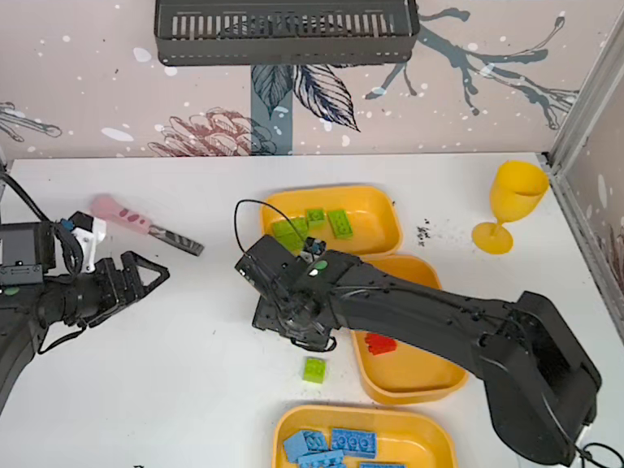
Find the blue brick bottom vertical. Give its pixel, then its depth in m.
(314, 461), 0.823 m
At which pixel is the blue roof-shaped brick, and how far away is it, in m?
(298, 444), 0.831 m
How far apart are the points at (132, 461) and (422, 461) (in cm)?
41.7
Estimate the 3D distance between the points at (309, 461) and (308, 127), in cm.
67.9
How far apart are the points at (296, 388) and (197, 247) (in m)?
0.328
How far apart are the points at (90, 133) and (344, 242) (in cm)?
57.9
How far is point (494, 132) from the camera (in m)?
1.249
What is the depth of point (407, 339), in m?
0.604
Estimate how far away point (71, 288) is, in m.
0.738
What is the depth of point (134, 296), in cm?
75.6
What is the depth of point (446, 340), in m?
0.555
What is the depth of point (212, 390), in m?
0.921
